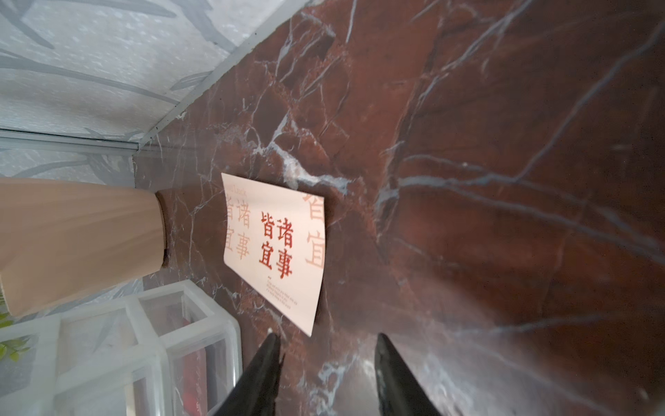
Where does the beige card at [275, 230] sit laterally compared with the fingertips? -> Left by 4.2 cm
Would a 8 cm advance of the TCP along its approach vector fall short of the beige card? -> Yes
